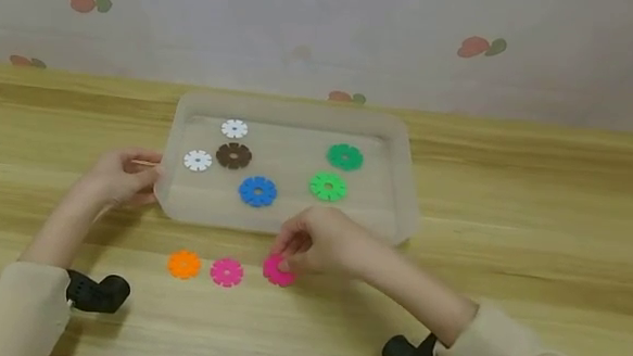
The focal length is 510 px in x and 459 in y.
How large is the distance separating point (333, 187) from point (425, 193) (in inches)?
4.26

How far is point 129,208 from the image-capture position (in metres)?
0.521

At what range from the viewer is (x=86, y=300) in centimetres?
39.0

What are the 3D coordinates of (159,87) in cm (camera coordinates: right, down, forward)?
(-20.7, -13.3, 64.3)

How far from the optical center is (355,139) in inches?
25.41

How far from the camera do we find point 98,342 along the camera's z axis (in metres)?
0.437

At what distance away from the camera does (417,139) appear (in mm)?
691

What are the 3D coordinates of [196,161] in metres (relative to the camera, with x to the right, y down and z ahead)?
(-0.139, -0.021, 0.576)

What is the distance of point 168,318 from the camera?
1.529 feet

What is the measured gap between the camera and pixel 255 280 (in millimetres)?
512

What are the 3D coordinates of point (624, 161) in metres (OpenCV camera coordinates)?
(0.356, -0.026, 0.704)

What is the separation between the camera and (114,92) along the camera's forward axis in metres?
0.627

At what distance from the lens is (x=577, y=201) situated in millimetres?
650

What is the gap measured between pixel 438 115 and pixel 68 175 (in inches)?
18.96
